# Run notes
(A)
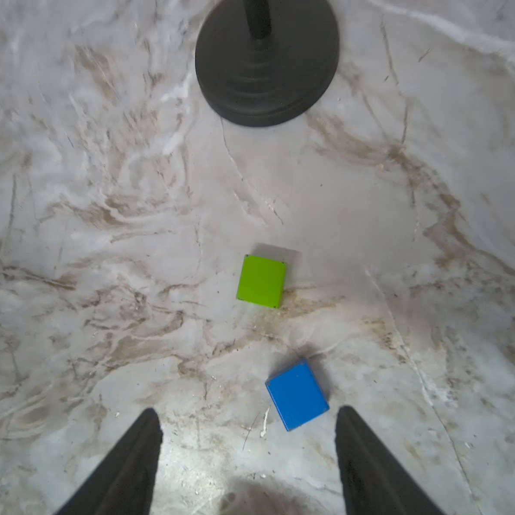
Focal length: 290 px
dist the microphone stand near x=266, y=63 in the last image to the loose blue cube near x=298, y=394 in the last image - 22.0 cm
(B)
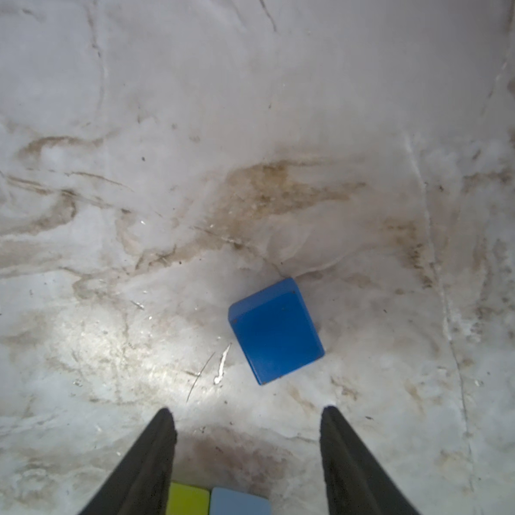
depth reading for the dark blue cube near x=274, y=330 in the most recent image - 11.3 cm
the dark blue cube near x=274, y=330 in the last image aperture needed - 2.9 cm
